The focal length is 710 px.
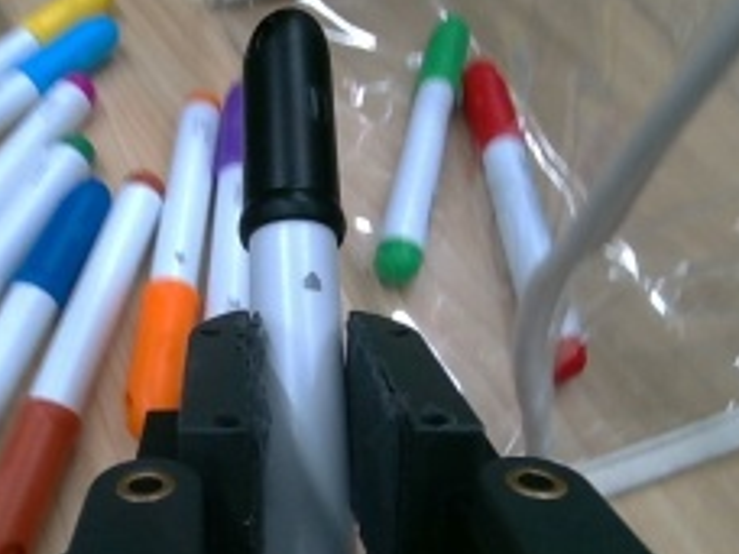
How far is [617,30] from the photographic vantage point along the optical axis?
0.340m

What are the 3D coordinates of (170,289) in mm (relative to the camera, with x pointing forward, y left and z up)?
(197, 57, -4)

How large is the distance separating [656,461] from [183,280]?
0.143 m

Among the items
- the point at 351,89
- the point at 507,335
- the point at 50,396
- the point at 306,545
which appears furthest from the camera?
the point at 351,89

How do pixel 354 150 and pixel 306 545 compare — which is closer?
pixel 306 545

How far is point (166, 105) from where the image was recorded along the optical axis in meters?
0.264

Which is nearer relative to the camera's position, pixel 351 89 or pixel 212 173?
pixel 212 173

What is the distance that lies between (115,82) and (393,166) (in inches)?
4.44

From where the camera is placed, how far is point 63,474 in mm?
173

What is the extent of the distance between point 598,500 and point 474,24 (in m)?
0.289

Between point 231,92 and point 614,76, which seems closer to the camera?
point 231,92

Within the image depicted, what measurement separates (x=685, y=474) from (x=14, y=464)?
0.182 meters

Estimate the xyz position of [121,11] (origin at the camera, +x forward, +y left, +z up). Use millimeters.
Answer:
(295, 106, 114)

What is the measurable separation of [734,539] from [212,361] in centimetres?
17.4

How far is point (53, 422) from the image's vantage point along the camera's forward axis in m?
0.169

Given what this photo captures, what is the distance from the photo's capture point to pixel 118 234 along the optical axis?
8.14 inches

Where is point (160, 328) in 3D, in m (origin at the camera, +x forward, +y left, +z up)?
(0.190, 0.058, -0.014)

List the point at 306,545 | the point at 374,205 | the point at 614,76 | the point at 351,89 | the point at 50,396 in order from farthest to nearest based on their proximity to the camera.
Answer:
1. the point at 614,76
2. the point at 351,89
3. the point at 374,205
4. the point at 50,396
5. the point at 306,545

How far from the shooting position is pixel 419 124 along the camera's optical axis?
10.13 inches

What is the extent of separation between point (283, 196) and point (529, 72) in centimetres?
22.3

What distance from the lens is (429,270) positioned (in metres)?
0.239

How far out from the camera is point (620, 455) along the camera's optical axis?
0.690ft

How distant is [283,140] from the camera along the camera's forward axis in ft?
0.407
